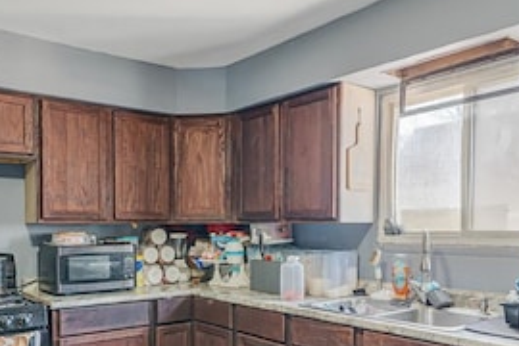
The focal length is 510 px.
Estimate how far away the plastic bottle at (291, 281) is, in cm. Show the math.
Edges: (292, 255), (292, 301)
Physical size ~ 26.7 cm
Size in the image = 301 - 255 = 46 px
Depth = focal length * physical size / size in the image = 510 * 26.7 / 46 = 296.0 cm
